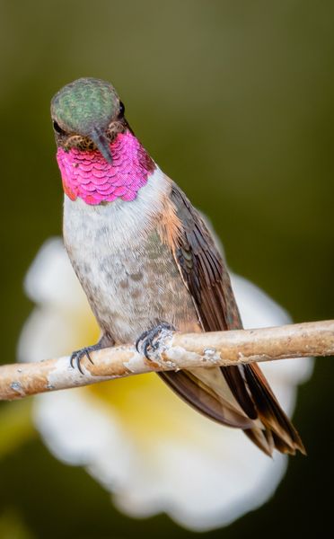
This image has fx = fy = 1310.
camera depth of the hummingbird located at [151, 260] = 231 mm
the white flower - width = 63 mm
